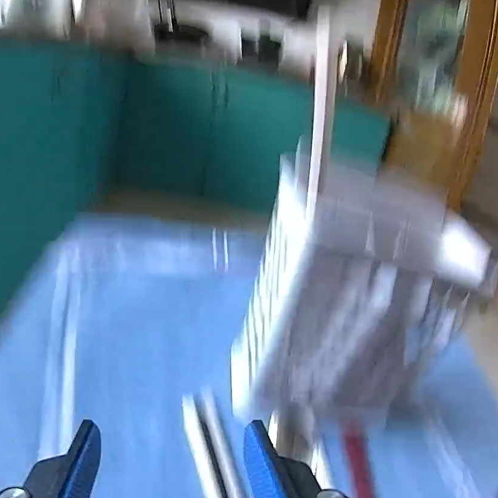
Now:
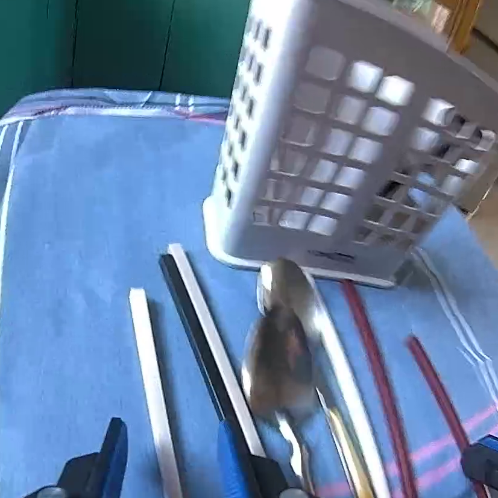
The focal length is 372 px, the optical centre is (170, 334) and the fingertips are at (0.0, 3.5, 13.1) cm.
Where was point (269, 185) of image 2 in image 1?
[284, 359]
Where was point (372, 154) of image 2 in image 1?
[369, 327]
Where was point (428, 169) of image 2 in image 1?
[419, 329]
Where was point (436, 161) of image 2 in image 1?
[425, 322]
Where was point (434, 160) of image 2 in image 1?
[423, 321]
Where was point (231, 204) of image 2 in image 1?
[252, 368]
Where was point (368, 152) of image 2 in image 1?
[365, 327]
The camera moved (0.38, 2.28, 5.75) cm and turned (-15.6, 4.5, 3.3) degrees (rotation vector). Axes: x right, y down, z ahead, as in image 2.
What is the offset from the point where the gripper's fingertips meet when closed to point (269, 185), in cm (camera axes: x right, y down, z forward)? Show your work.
Match in image 1: (284, 359)
Lens distortion: too large to triangulate
Estimated depth ≈ 16.6 cm
Right of the camera ≈ 4.8 cm
Down from the camera ≈ -7.2 cm
Offset = (right, down, depth) − fingertips = (4.8, -7.2, 16.6) − (0.0, 3.5, 13.1) = (4.8, -10.7, 3.5) cm
Between the fingers? no
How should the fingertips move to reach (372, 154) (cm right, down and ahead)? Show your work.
Match in image 1: (369, 327)
Lens distortion: too large to triangulate
Estimated depth ≈ 14.3 cm
Right of the camera ≈ 9.6 cm
Down from the camera ≈ -8.6 cm
Offset = (right, down, depth) − fingertips = (9.6, -8.6, 14.3) − (0.0, 3.5, 13.1) = (9.6, -12.1, 1.2) cm
Between the fingers? no
